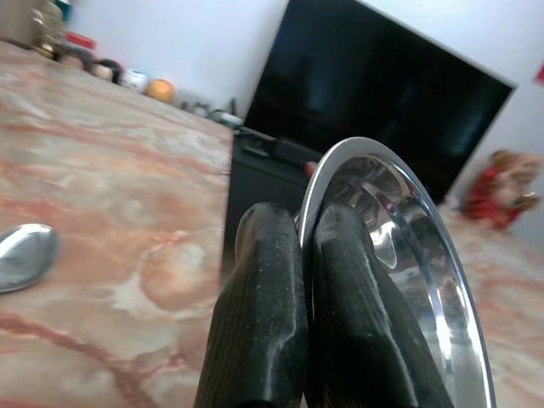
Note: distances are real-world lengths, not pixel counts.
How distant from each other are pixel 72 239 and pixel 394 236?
26.1cm

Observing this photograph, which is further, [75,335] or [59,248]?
[59,248]

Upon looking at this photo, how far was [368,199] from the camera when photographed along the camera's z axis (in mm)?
174

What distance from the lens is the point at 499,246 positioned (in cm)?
85.6

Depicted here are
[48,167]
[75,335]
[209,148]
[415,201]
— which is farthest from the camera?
[209,148]

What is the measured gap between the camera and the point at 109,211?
1.152 feet

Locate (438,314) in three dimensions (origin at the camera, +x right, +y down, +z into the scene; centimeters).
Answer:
(9.3, 6.5, 19.4)

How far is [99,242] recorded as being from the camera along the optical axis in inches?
11.87

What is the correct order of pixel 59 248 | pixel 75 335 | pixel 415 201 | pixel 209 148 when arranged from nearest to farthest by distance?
pixel 415 201
pixel 75 335
pixel 59 248
pixel 209 148

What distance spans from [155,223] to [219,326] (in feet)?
1.066

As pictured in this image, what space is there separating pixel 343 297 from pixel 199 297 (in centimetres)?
25.0

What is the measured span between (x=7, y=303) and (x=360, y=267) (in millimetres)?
245

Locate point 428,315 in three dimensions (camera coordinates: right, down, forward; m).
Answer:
(0.087, 0.065, 0.193)

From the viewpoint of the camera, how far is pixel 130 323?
239mm

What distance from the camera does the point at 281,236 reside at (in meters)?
0.076

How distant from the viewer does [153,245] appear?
329 millimetres

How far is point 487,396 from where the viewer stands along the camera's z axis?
172 mm

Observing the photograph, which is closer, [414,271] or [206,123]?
[414,271]

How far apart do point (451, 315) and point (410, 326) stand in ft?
0.515

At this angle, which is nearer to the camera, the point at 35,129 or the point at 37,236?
the point at 37,236

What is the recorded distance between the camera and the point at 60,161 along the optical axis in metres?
0.401

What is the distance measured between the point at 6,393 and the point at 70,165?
11.40 inches

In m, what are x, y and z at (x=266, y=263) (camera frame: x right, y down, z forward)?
(-0.002, 0.012, 0.066)
